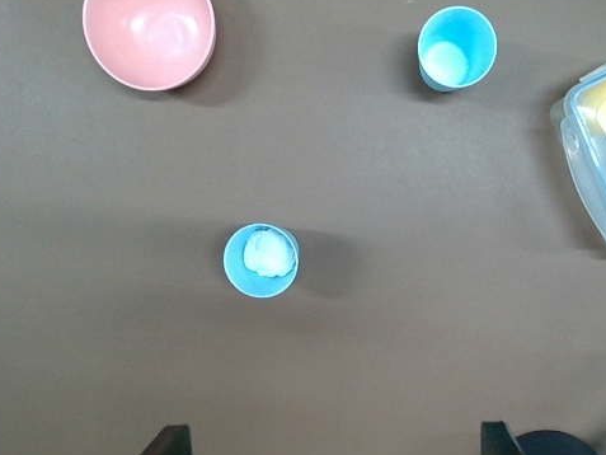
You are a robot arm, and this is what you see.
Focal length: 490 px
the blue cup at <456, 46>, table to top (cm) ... 6.8
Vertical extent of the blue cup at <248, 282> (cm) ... 5.7
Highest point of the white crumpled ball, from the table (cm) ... 2.2
